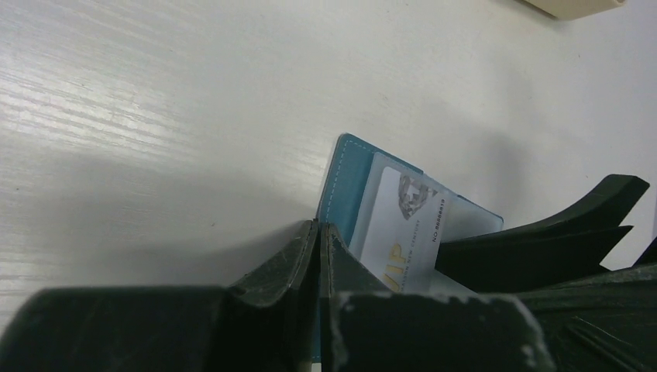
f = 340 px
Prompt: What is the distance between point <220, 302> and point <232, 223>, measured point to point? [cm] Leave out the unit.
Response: 9.8

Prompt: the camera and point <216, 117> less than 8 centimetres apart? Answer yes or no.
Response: no

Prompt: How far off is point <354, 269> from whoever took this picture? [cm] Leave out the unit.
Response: 9.1

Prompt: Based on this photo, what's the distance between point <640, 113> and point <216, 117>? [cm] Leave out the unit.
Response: 59.4

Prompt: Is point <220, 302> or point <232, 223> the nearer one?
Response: point <220, 302>

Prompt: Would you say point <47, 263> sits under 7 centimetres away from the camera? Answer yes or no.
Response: no

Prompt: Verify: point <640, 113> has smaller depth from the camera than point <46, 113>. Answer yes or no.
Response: no

